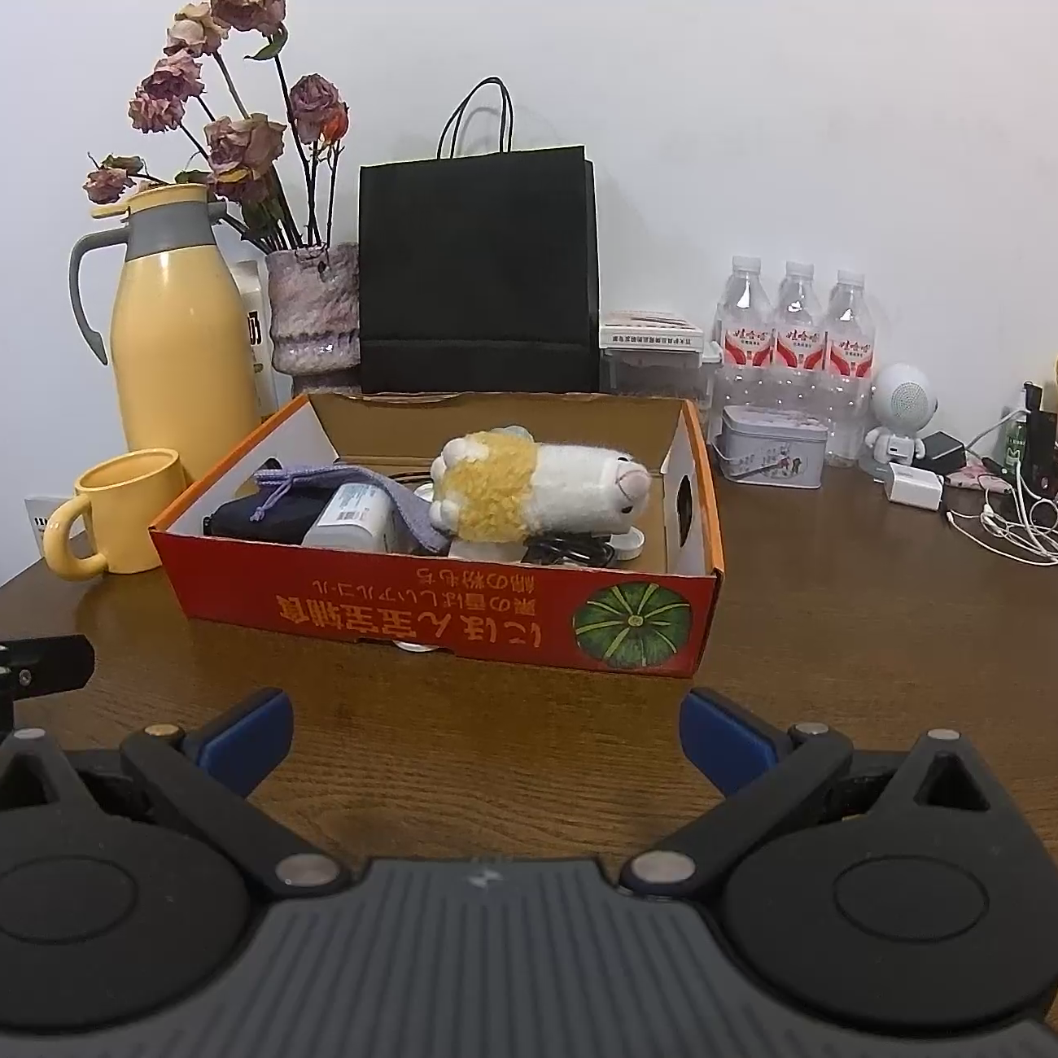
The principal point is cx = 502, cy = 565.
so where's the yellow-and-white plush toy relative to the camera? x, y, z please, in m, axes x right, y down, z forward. [0.008, -0.031, 0.314]
